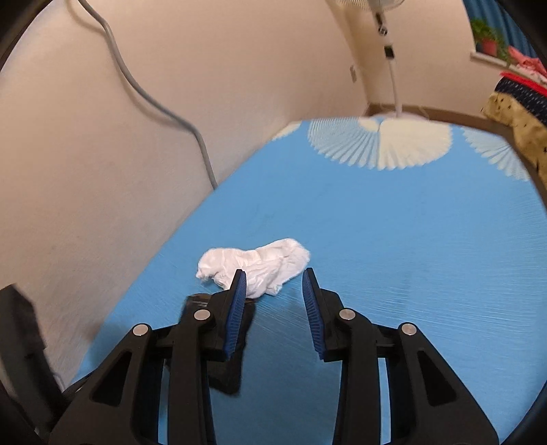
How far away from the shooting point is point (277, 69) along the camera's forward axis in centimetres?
36.3

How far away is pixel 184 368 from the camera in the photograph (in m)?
0.048

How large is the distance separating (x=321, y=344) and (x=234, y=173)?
29.3 cm

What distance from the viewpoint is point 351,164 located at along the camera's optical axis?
259 mm

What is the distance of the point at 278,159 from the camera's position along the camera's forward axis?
320mm

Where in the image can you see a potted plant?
[484, 34]

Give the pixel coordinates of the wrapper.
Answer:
(236,353)

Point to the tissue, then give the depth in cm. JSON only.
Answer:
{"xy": [259, 264], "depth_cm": 16.8}

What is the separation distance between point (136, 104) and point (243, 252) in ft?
0.698

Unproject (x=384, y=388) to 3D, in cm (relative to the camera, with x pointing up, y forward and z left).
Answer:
(-10.3, 8.9, -7.1)

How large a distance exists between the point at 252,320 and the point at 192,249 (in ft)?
0.398

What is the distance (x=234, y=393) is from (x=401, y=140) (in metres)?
0.364

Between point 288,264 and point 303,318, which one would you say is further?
point 288,264

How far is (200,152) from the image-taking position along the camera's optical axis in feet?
0.895

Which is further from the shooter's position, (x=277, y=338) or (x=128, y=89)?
(x=128, y=89)

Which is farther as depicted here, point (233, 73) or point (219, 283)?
point (233, 73)

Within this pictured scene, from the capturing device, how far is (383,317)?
12.3cm

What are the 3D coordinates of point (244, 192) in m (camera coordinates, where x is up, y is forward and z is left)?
(0.044, 0.279, 0.039)

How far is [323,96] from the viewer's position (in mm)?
560

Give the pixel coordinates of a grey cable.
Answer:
(143, 92)

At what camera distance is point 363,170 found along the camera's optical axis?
0.241 metres
